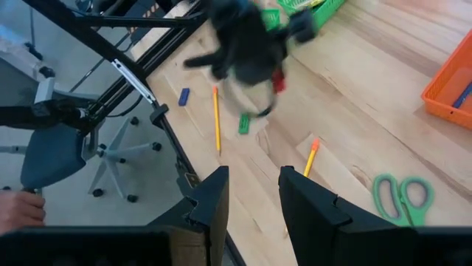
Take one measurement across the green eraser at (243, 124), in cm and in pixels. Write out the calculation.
Physical size ~ 4.8 cm
Opposite edges: (243, 134), (245, 113)
Size in pixels = sqrt((245 - 243)**2 + (134 - 113)**2) = 21 px
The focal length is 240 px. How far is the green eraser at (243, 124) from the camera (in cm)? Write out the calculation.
Depth = focal length * physical size / size in pixels = 240 * 4.8 / 21 = 54.9 cm
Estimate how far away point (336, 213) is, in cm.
6.4
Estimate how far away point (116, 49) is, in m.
0.654
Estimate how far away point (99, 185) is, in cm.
190.6
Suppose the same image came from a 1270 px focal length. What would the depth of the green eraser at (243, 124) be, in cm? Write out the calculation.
Depth = focal length * physical size / size in pixels = 1270 * 4.8 / 21 = 290.3 cm
